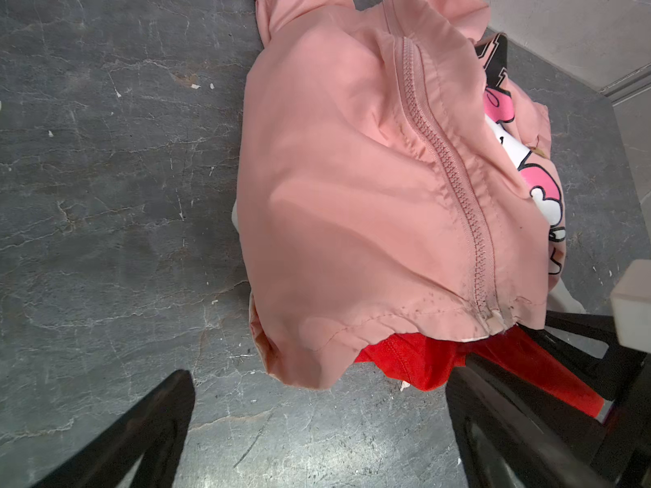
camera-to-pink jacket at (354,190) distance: 16.0 centimeters
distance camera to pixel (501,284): 16.1 centimeters
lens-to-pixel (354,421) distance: 24.0 centimeters
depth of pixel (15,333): 16.4 centimeters
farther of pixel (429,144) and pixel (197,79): pixel (197,79)
